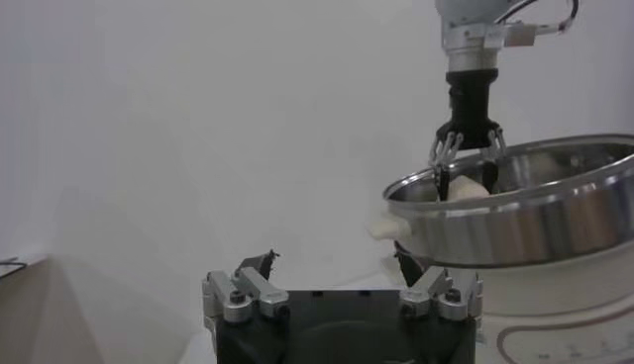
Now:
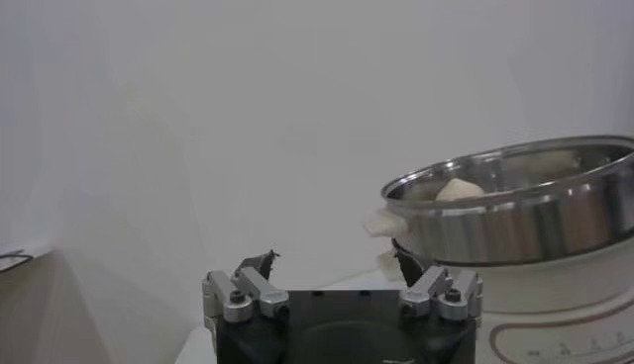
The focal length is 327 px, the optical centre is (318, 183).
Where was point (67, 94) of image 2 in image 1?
[64, 98]
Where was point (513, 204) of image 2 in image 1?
[518, 204]
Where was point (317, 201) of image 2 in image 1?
[317, 204]
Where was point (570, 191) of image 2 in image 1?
[575, 190]
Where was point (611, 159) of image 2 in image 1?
[615, 158]
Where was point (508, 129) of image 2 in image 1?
[508, 129]
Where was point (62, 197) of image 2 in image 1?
[59, 202]
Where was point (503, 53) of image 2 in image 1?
[502, 54]
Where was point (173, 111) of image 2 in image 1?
[171, 114]
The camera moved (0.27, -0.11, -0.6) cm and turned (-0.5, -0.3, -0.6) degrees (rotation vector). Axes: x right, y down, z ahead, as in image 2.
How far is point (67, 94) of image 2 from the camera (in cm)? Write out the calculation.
Match in image 1: (64, 98)
Lens distortion: small
With the camera's turn undone = (64, 98) rotated by (0.5, 0.3, 0.6) degrees = (67, 93)
Shift in y = 93 - 94 = -1 px, too small to triangulate
Depth ≈ 60.7 cm
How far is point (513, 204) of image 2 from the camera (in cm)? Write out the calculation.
Match in image 1: (518, 204)
Lens distortion: small
With the camera's turn undone = (518, 204) rotated by (0.5, 0.3, 0.6) degrees = (520, 203)
Shift in x = 520 - 513 = 7 px, too small to triangulate
Depth ≈ 29.0 cm
